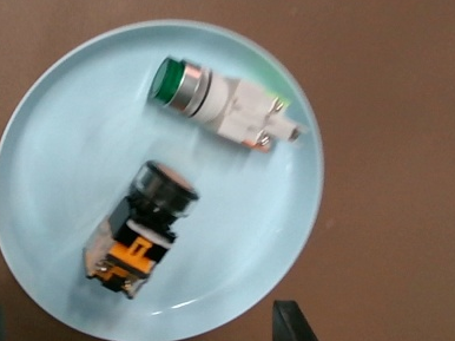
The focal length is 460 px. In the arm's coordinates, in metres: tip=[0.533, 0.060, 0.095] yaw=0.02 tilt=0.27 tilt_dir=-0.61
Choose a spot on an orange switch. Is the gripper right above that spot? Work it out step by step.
Orange switch: pixel (142, 233)
Where the gripper would land: (118, 229)
Offset right in the image ≈ 0.012 m
Offset up in the image ≈ -0.001 m
Image right, in the arm's axes = (cos(yaw), sin(yaw)) = (cos(0.02), sin(0.02)) = (1.000, 0.020)
Image up, in the arm's axes = (-sin(yaw), cos(yaw)) = (-0.020, 1.000)
Move = offset right × image right + offset up × image up = 0.012 × (1.000, 0.020) + (-0.001) × (-0.020, 1.000) = (0.012, -0.001) m
Target = tip + move = (0.533, 0.060) + (0.012, -0.001) = (0.545, 0.059) m
Distance to move = √(0.012² + (-0.001)²) = 0.012 m
Lined up (within 0.02 m)? 0.012 < 0.02, so yes
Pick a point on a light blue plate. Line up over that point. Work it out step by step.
Light blue plate: pixel (50, 170)
Where the gripper would land: (118, 229)
Offset right in the image ≈ -0.031 m
Offset up in the image ≈ 0.026 m
Image right, in the arm's axes = (cos(yaw), sin(yaw)) = (cos(0.02), sin(0.02)) = (1.000, 0.020)
Image up, in the arm's axes = (-sin(yaw), cos(yaw)) = (-0.020, 1.000)
Move = offset right × image right + offset up × image up = -0.031 × (1.000, 0.020) + 0.026 × (-0.020, 1.000) = (-0.032, 0.025) m
Target = tip + move = (0.533, 0.060) + (-0.032, 0.025) = (0.501, 0.085) m
Distance to move = √((-0.032)² + 0.025²) = 0.041 m
Lined up before moving (within 0.02 m)? 0.041 ≥ 0.02, so no
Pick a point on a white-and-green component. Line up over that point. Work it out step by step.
White-and-green component: pixel (225, 102)
Where the gripper would land: (118, 229)
Offset right in the image ≈ 0.058 m
Offset up in the image ≈ 0.062 m
Image right, in the arm's axes = (cos(yaw), sin(yaw)) = (cos(0.02), sin(0.02)) = (1.000, 0.020)
Image up, in the arm's axes = (-sin(yaw), cos(yaw)) = (-0.020, 1.000)
Move = offset right × image right + offset up × image up = 0.058 × (1.000, 0.020) + 0.062 × (-0.020, 1.000) = (0.057, 0.063) m
Target = tip + move = (0.533, 0.060) + (0.057, 0.063) = (0.590, 0.123) m
Distance to move = √(0.057² + 0.063²) = 0.085 m
Lined up before moving (within 0.02 m)? 0.085 ≥ 0.02, so no
